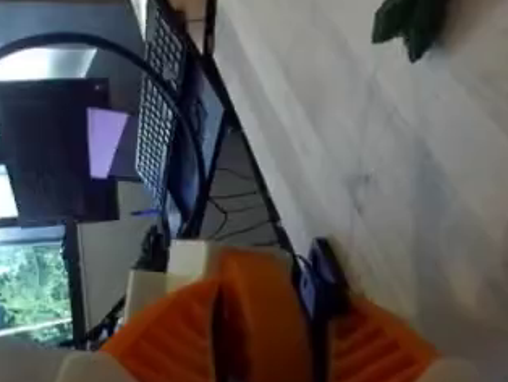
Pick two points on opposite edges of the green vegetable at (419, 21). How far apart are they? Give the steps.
True size ≈ 4.1 cm
Edge pixels: (376, 11), (447, 28)
Apparent size = sqrt((447 - 376)^2 + (28 - 11)^2) = 73 px
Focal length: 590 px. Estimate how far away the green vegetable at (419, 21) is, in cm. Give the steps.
Distance = focal length * true size / apparent size = 590 * 4.1 / 73 = 33.1 cm
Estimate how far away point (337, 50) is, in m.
0.45
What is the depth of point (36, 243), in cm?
304.5
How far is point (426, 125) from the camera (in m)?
0.34
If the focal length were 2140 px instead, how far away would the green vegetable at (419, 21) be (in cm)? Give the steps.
Distance = focal length * true size / apparent size = 2140 * 4.1 / 73 = 120.2 cm
